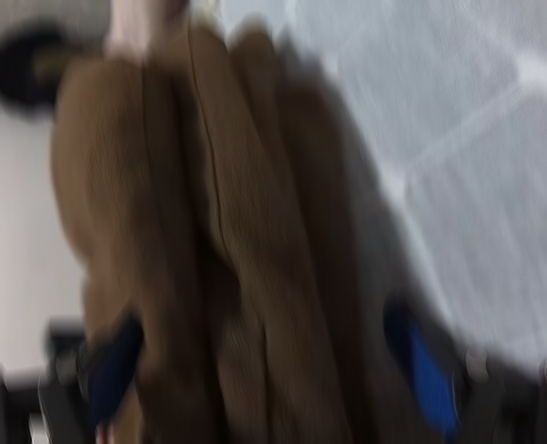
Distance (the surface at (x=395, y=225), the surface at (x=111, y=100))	10.4cm.
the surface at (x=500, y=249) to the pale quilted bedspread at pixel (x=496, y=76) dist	5.0cm.
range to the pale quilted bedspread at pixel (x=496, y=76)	6.6cm.
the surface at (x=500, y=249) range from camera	6.8cm.
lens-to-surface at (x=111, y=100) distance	8.5cm.
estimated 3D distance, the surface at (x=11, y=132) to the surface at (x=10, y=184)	36.9cm.
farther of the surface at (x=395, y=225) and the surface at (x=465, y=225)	The surface at (x=395, y=225).
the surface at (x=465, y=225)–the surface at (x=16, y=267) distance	175.6cm.
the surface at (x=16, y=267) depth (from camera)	116.0cm.
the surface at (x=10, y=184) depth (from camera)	126.7cm.
